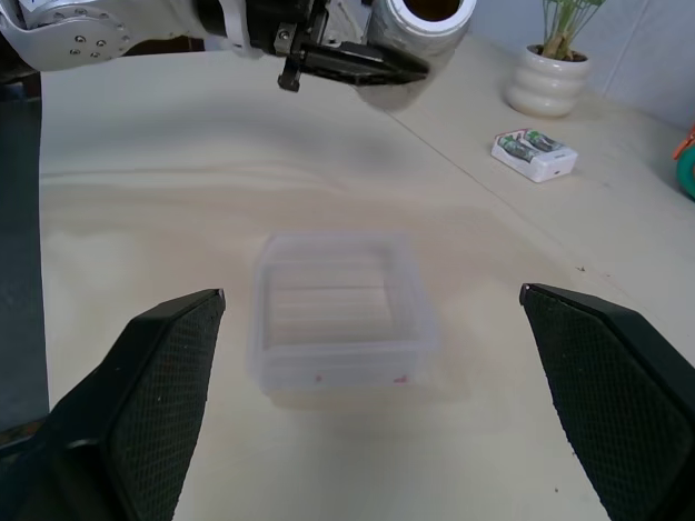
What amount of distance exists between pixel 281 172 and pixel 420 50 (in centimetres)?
20.5

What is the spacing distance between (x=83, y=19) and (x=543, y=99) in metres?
0.538

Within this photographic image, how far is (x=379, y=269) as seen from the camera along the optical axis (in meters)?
0.337

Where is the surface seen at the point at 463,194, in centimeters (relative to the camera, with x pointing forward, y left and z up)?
(43.6, -11.4, 6.5)

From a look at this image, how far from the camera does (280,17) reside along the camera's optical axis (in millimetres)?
259

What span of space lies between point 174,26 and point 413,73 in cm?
15.9

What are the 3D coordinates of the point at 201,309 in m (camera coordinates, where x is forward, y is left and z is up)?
(0.088, 0.029, -0.010)

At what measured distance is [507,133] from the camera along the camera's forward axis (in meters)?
0.502

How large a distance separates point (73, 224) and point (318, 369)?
0.242 metres

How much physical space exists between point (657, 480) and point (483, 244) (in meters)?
0.324

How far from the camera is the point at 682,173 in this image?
0.466m

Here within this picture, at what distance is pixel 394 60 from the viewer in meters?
0.273

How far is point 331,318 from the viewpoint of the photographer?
295mm

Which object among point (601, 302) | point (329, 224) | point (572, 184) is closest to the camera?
point (601, 302)

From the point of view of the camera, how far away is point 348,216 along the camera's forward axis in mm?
387

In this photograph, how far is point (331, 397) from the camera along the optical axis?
9.81 inches

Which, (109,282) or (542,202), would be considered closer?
(109,282)

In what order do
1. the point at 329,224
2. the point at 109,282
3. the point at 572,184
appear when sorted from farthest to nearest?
the point at 572,184, the point at 329,224, the point at 109,282

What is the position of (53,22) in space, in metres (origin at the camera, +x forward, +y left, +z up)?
(0.261, 0.178, 0.144)

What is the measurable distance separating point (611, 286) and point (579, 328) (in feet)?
1.032

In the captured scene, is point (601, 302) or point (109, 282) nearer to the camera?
point (601, 302)

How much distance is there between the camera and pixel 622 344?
0.227ft
